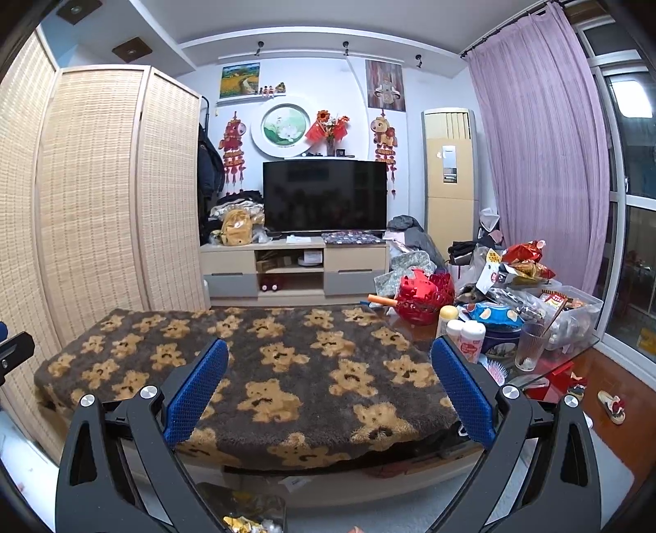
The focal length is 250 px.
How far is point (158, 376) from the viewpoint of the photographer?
0.441 m

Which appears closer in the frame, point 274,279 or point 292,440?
point 292,440

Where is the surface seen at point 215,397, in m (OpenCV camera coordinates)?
(-0.220, 0.250, 0.415)

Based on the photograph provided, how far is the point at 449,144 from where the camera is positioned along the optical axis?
1758 mm

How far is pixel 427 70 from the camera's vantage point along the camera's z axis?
195.1cm

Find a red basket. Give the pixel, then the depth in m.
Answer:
(426, 295), 0.704 m

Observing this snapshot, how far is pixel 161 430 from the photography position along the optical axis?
0.055 m

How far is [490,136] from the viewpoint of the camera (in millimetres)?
1658

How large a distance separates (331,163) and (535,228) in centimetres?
175.1

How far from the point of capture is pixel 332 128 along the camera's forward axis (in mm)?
2034

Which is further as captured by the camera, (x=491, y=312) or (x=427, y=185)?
(x=427, y=185)

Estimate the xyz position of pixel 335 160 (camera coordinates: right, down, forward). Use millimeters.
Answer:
(74, -946, 2046)

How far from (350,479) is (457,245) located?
5.682ft

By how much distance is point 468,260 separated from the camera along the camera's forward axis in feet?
5.500

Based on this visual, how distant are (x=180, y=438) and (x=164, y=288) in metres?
1.211

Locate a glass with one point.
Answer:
(531, 347)

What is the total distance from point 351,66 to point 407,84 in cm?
61.3

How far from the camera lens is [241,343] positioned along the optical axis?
623 mm

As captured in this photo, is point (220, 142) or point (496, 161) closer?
point (496, 161)
